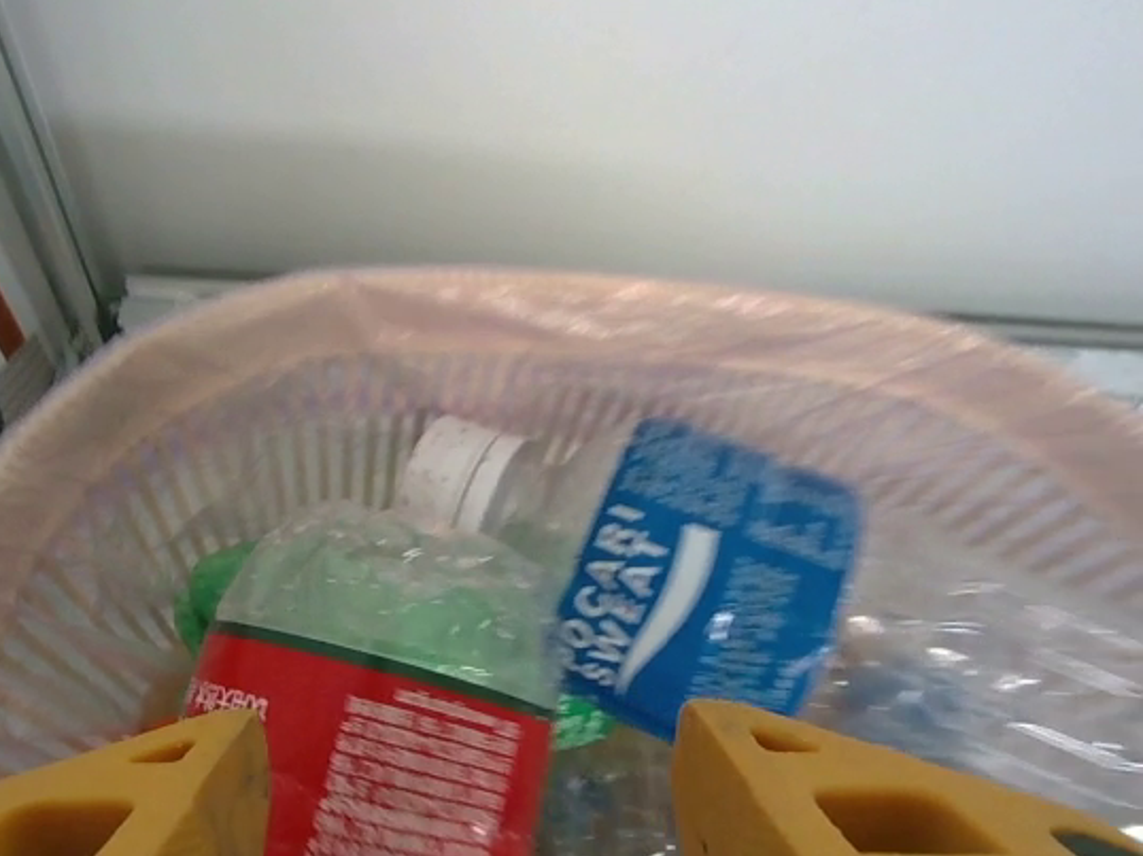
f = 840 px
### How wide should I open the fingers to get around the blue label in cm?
approx. 4.6 cm

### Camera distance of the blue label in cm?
approx. 15.2 cm

